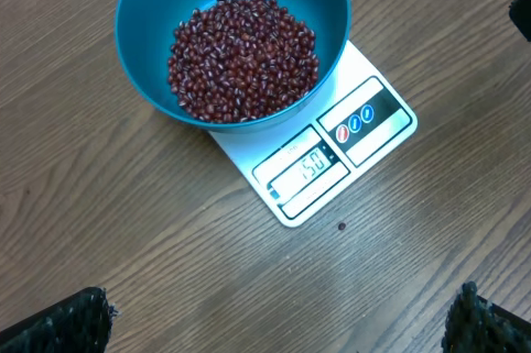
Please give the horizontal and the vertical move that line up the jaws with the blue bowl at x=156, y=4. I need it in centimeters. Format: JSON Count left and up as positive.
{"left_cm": 10.4, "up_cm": 7.5}
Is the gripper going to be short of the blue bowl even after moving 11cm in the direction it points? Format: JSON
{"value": true}
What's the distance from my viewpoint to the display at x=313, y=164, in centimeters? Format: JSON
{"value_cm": 31.0}
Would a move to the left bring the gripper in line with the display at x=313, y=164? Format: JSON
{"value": false}
